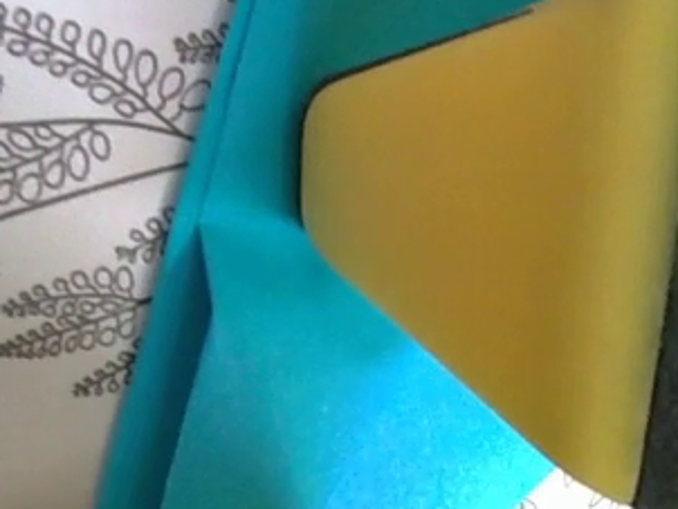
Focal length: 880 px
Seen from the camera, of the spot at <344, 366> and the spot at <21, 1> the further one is the spot at <344, 366>.
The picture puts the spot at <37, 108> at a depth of 0.071 m.
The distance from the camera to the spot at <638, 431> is 0.059 m.
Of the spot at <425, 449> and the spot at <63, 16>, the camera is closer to the spot at <63, 16>.
